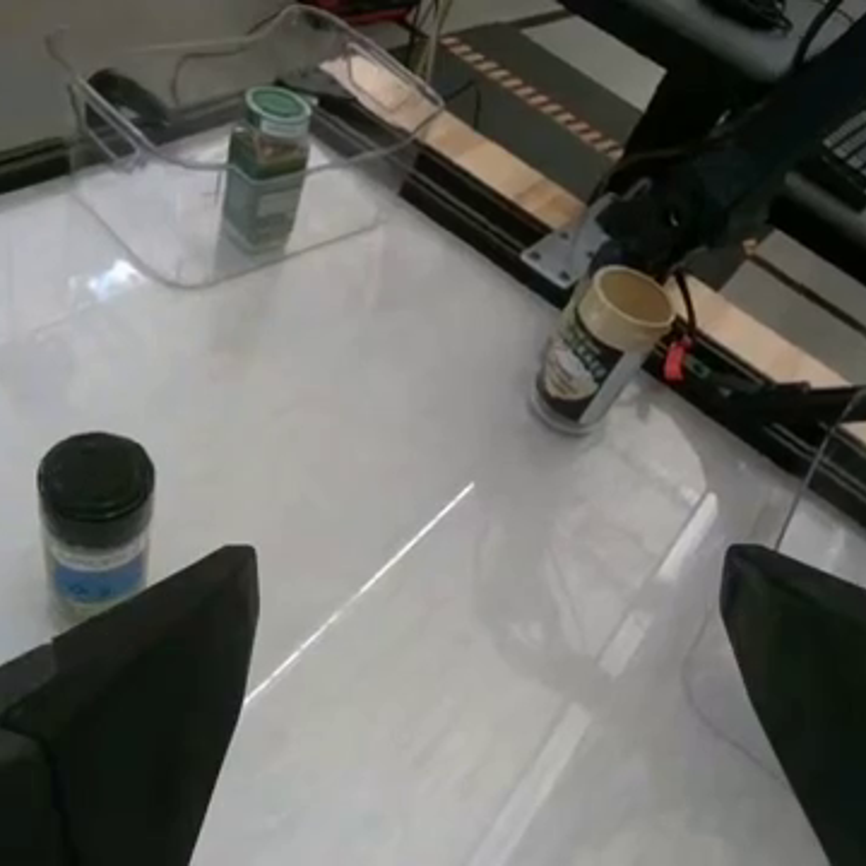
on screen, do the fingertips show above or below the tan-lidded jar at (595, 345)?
below

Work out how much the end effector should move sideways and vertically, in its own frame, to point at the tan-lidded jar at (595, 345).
right 4.0 inches, then down 2.4 inches

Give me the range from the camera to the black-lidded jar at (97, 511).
approx. 11.8 inches

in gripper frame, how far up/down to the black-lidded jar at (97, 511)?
down 2.9 inches

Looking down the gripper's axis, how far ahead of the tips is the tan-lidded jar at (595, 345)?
approx. 16.2 inches

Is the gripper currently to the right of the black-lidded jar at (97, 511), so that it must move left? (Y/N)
Y

